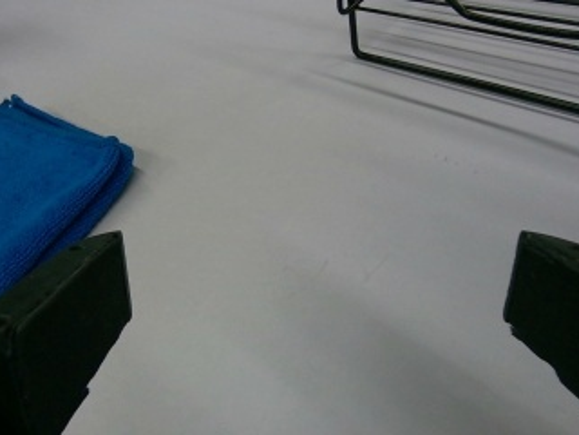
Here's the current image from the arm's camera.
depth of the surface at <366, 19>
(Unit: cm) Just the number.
28.7

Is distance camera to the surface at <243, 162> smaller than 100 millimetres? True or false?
False

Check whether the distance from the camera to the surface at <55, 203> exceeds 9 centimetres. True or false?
True

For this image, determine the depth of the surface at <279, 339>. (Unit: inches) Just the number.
6.0

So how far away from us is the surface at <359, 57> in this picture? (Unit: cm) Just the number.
26.0

